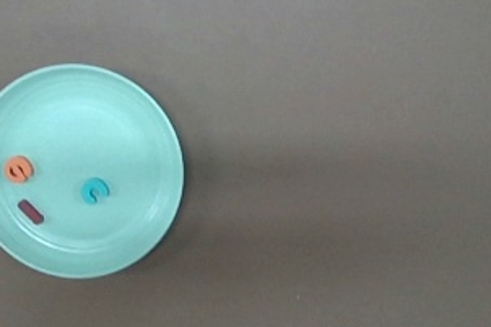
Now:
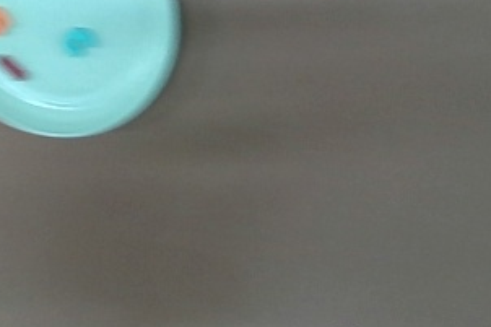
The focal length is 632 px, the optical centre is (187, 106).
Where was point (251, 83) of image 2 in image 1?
[245, 233]
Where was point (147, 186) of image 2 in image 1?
[146, 326]
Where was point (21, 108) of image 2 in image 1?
[38, 248]
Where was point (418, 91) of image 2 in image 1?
[390, 244]
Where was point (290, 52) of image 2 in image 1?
[279, 206]
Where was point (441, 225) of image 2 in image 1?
out of view
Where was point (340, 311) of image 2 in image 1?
out of view
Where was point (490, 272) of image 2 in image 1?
out of view
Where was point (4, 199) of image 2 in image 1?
out of view
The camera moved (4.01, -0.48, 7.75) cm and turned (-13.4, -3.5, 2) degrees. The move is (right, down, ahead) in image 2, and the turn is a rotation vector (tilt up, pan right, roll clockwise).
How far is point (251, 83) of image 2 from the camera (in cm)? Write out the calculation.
Match in image 1: (245, 233)
Lens distortion: small
With the camera's turn undone = (245, 233) rotated by (13.4, 3.5, -2) degrees = (285, 81)
Disparity in x = 285 − 251 = 34 px
Pixels from centre = 285 − 187 = 98 px
Depth = (focal length × move right − pixels from centre × move ahead) ÷ disparity = (632 × 4.01 − 98 × 7.75) ÷ 34 = (2534.32 − 759.5) ÷ 34 = 1774.82 ÷ 34 = 52.2 cm
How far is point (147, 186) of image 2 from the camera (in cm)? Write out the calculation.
Match in image 1: (146, 326)
Lens distortion: small
With the camera's turn undone = (146, 326) rotated by (13.4, 3.5, -2) degrees = (191, 170)
Disparity in x = 191 − 147 = 44 px
Pixels from centre = 191 − 187 = 4 px
Depth = (focal length × move right − pixels from centre × move ahead) ÷ disparity = (632 × 4.01 − 4 × 7.75) ÷ 44 = (2534.32 − 31) ÷ 44 = 2503.32 ÷ 44 = 56.9 cm
